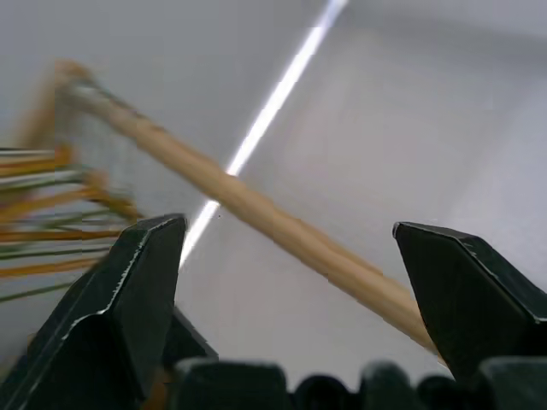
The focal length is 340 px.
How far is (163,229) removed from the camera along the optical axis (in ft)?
0.27

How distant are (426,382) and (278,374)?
0.083 ft

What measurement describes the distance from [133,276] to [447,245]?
2.66 inches

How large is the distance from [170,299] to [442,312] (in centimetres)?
6.9

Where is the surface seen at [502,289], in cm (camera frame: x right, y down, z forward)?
(4.3, 1.6, 6.2)

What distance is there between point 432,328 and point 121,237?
76 mm

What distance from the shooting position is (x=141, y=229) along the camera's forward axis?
0.259ft

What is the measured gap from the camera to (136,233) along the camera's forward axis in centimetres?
7.6

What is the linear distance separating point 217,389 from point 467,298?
5.4cm

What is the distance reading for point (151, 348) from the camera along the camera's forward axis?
0.07 meters

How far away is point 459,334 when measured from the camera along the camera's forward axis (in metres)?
0.07

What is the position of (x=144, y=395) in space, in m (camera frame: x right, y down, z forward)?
(-0.026, 0.040, 0.070)

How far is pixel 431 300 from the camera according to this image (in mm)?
82

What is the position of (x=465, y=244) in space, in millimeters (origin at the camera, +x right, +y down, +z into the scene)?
(42, 9, 72)

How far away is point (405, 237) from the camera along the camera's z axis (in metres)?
0.10

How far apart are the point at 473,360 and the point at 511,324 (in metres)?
0.01

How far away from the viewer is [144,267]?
0.07 meters

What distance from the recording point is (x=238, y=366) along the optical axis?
0.05m
